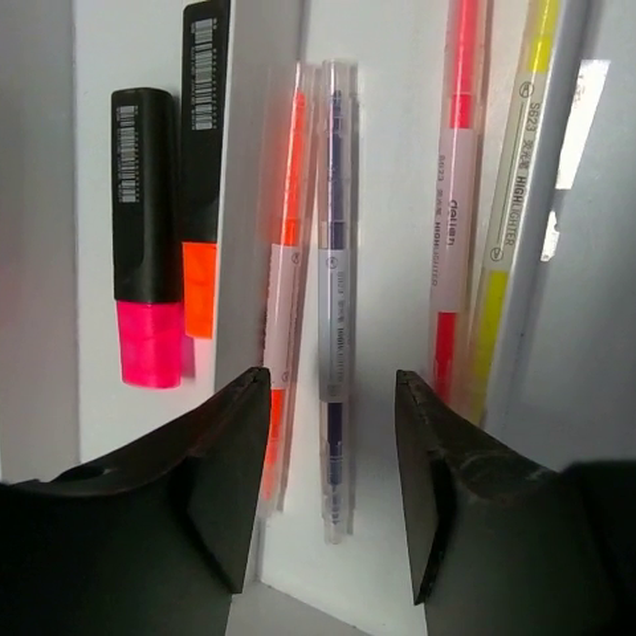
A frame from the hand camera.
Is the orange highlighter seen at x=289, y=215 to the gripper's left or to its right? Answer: left
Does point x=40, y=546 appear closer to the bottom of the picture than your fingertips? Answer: yes
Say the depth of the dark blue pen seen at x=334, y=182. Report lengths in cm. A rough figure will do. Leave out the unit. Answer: 16
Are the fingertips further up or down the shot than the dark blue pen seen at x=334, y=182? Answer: down
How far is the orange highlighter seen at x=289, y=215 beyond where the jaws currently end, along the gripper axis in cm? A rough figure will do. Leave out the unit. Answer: 5
